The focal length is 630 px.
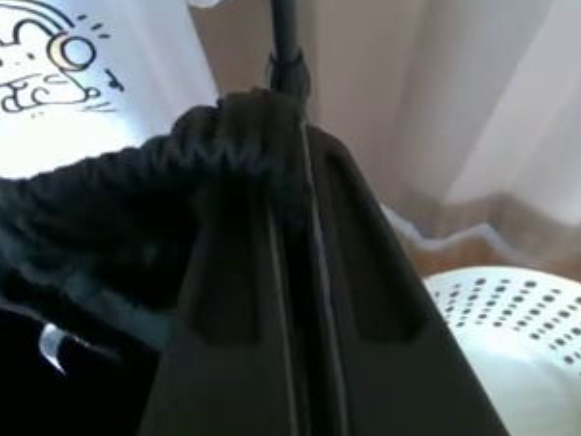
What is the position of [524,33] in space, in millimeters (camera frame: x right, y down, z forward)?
(263, -209, 720)

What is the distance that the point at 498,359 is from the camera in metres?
1.160

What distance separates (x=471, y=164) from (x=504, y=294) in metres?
0.205

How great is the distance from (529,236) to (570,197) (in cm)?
18.3

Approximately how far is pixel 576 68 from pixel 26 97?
0.643 metres

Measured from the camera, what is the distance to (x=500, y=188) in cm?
109.8

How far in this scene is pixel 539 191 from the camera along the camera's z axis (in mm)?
1064

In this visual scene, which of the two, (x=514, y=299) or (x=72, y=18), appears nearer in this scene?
(x=72, y=18)

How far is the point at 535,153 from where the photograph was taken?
3.201 ft

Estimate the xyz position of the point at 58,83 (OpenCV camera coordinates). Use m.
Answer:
(-0.251, -0.146, 0.658)

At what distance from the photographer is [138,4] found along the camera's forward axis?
60.1 cm

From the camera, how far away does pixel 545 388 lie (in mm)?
1138

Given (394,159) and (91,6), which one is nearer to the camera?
(91,6)

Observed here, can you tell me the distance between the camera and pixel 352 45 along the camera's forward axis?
2.654ft

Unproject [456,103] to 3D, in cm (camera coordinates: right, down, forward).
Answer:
(23.4, -16.4, 90.0)

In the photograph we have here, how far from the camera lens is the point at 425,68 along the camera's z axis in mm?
876

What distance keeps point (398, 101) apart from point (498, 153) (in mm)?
170

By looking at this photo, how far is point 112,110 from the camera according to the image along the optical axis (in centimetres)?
71.3

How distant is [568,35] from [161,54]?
1.491 ft

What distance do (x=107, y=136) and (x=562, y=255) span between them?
0.890 metres
